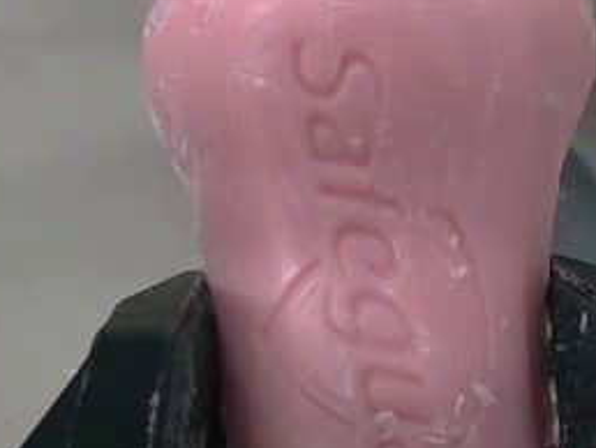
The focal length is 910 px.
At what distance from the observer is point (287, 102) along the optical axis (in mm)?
79

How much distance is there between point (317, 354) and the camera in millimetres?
83

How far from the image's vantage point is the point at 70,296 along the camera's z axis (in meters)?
0.145

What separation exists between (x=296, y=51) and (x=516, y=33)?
0.065 ft

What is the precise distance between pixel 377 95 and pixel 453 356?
0.081 ft

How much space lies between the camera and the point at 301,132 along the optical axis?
8.0 centimetres

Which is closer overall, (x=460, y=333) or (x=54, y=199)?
(x=460, y=333)

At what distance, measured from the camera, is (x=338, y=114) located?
0.259 ft

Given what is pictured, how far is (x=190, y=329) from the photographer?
0.261 ft

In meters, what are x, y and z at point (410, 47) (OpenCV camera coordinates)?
(0.010, -0.015, 0.078)

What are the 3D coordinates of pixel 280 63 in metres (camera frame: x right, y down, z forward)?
(-0.002, -0.014, 0.078)

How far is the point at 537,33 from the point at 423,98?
0.041 ft

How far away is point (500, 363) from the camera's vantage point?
3.30 inches

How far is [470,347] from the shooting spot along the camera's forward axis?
0.083 metres

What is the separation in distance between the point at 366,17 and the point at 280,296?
26mm

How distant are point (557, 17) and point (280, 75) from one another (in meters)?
0.027

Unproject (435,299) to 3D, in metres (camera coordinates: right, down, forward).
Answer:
(0.013, 0.007, 0.083)

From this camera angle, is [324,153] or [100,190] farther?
[100,190]

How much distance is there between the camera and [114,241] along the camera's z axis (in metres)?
0.146

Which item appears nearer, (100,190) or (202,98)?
(202,98)
